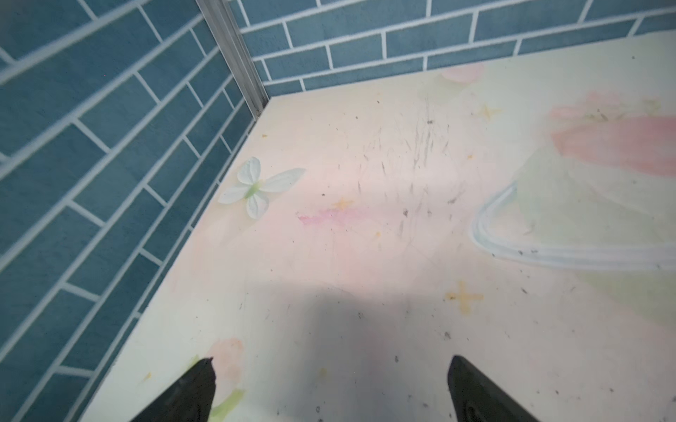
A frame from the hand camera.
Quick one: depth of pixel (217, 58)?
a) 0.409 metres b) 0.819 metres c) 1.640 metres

a) 0.409 metres

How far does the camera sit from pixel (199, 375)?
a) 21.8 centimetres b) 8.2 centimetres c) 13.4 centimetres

b) 8.2 centimetres

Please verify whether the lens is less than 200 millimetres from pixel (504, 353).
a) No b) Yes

b) Yes

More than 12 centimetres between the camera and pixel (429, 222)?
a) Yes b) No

a) Yes

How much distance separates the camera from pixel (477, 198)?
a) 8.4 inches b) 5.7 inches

a) 8.4 inches

